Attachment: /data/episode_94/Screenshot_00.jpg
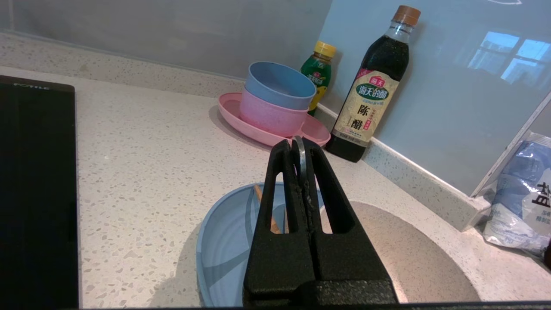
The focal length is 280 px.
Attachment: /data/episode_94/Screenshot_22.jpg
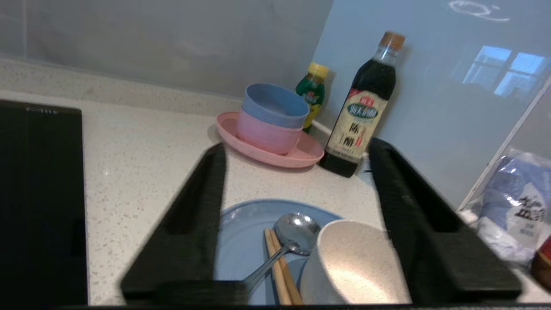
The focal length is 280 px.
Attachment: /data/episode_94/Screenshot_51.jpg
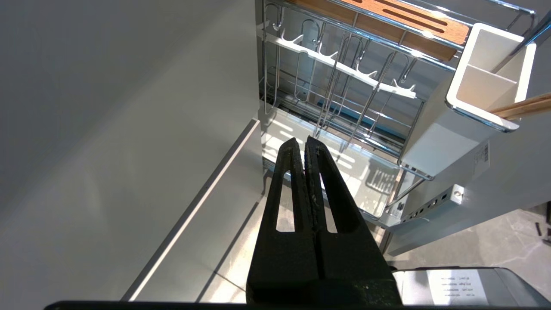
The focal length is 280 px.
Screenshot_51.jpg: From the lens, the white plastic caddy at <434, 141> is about 0.380 m away.
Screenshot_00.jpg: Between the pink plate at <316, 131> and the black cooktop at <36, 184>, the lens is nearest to the black cooktop.
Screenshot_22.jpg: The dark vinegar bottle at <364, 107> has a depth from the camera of 0.470 m.
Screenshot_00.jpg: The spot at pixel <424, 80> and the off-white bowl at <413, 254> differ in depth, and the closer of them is the off-white bowl at <413, 254>.
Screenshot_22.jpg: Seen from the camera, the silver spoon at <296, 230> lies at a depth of 0.280 m.
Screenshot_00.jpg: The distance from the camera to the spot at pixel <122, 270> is 0.177 m.
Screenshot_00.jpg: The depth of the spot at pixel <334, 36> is 0.589 m.
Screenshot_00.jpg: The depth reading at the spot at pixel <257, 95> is 0.420 m.
